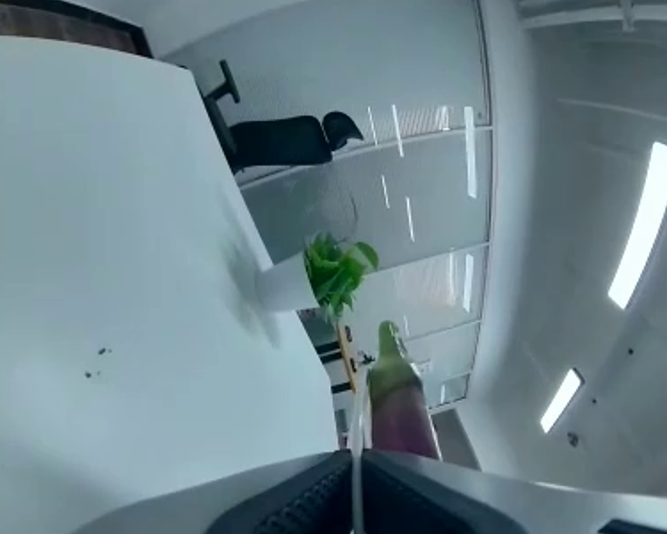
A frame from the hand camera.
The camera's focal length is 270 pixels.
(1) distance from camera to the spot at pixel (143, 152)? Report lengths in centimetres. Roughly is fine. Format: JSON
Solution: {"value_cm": 25}
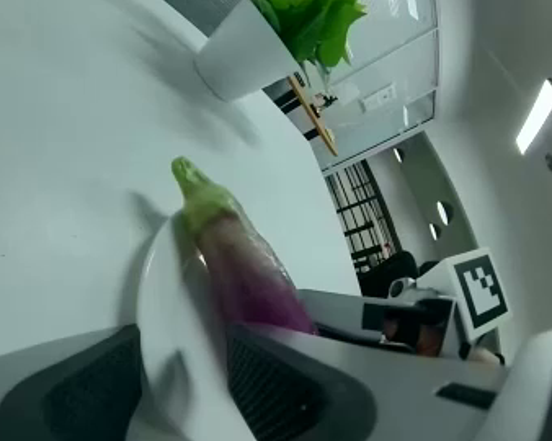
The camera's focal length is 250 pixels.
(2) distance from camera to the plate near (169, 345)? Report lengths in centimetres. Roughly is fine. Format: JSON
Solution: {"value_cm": 10}
